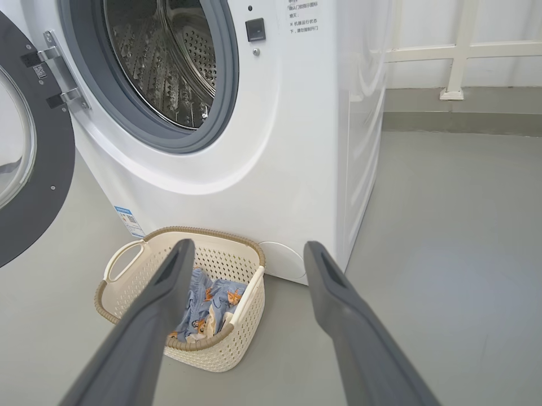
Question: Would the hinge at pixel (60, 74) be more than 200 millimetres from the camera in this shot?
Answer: yes

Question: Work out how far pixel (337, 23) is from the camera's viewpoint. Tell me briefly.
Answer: Depth: 263 millimetres.

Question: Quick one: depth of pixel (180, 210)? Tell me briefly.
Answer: Roughly 563 millimetres from the viewpoint.

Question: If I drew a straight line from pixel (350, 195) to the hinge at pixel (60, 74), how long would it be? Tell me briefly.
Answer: The distance is about 548 millimetres.

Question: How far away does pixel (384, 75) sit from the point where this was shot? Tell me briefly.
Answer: I'd say 574 millimetres.

